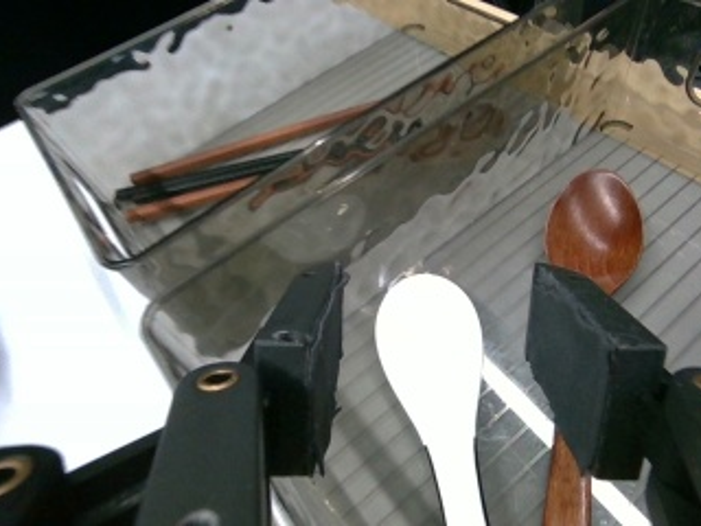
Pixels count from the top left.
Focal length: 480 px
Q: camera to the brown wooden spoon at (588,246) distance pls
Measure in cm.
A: 20.1 centimetres.
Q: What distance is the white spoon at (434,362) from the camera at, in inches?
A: 7.4 inches.
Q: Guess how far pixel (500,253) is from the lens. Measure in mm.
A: 228 millimetres.
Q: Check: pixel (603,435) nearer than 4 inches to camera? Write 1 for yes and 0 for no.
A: 1
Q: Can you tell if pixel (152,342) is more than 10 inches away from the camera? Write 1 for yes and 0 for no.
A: 0
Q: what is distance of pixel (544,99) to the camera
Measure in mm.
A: 214 millimetres.
